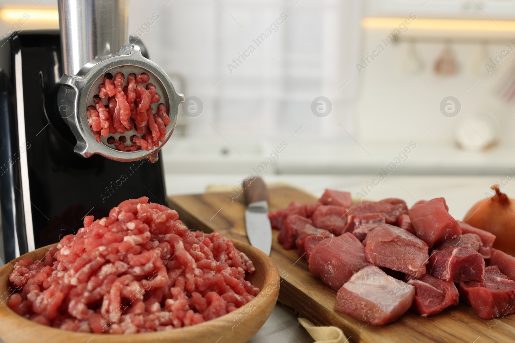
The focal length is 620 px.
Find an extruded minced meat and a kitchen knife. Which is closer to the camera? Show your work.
Extruded minced meat: at (133, 275), depth ≈ 36.9 cm
Kitchen knife: at (257, 214), depth ≈ 60.6 cm
Comparison: 36.9 < 60.6
Closer to the camera: extruded minced meat
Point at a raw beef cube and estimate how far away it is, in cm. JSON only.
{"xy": [374, 296], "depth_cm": 40.3}
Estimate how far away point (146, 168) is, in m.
0.508
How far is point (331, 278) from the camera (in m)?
0.444
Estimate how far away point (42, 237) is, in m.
0.465
